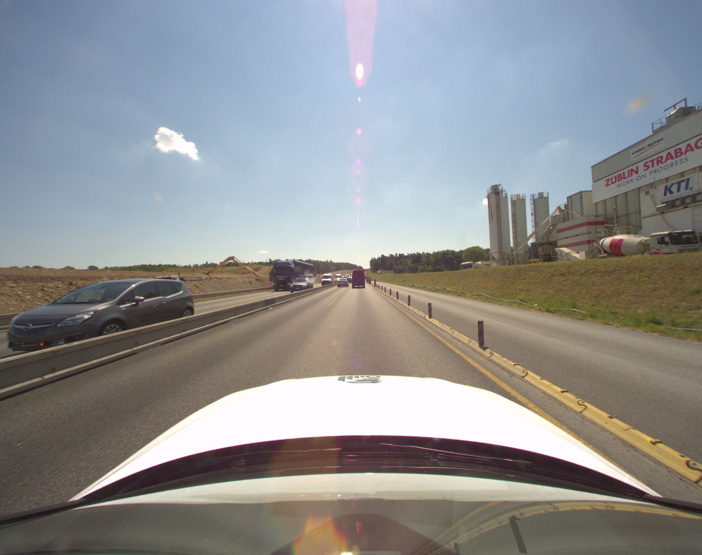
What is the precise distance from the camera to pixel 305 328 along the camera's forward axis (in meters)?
8.03

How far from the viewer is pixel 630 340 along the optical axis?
614 cm

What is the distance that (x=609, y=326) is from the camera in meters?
7.81

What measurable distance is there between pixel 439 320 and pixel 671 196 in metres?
35.0

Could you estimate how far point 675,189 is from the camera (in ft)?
85.4

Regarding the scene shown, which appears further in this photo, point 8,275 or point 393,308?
point 8,275

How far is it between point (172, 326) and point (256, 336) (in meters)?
2.06

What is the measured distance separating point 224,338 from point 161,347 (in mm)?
1313

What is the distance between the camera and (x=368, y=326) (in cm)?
813

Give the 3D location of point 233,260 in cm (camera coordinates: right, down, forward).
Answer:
(-3383, -426, 7242)

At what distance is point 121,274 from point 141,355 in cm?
5474

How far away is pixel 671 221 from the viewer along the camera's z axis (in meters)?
26.5

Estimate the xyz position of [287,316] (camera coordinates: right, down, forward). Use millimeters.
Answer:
(-2788, 1610, 10704)

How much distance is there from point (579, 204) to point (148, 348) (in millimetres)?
57296

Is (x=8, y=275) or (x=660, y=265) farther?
(x=8, y=275)

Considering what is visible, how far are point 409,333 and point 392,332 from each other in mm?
450

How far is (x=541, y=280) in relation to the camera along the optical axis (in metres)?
18.3

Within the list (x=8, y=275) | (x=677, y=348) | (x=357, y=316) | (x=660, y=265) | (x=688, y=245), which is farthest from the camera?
(x=8, y=275)

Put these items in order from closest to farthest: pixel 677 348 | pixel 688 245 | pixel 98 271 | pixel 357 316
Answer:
pixel 677 348
pixel 357 316
pixel 688 245
pixel 98 271

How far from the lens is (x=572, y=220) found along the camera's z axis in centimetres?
4009

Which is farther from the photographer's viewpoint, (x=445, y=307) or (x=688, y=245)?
(x=688, y=245)

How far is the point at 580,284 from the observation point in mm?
14729

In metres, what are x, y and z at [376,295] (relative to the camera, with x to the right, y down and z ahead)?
(1.72, 1.63, 21.90)
